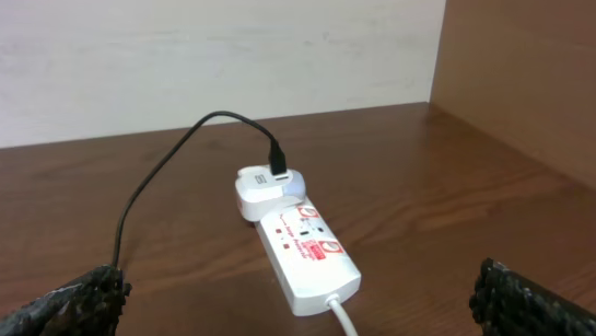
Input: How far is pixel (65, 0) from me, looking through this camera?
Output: 45.9 cm
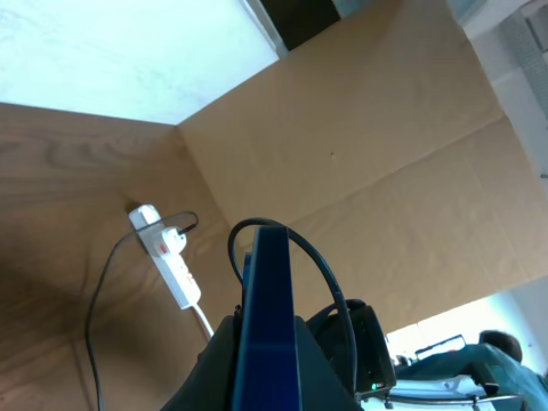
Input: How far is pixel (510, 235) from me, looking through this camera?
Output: 92.1 cm
